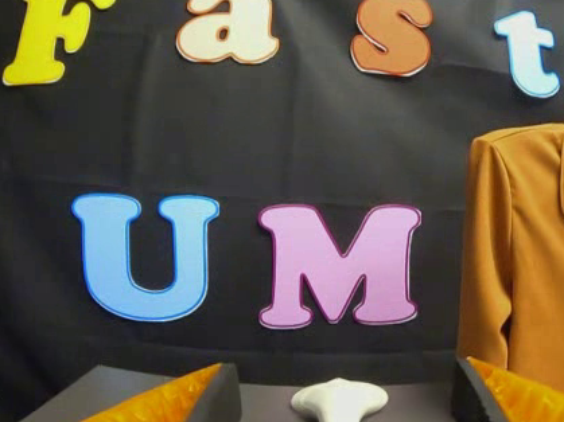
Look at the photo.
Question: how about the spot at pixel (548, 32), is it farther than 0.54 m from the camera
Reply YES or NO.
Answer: YES

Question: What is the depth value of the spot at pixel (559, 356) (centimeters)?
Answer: 38.9

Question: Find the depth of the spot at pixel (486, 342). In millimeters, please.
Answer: 407

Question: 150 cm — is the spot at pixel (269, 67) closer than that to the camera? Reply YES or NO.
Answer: YES

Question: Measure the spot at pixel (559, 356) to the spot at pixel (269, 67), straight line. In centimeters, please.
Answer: 85.6

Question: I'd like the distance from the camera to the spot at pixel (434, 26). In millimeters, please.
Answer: 982

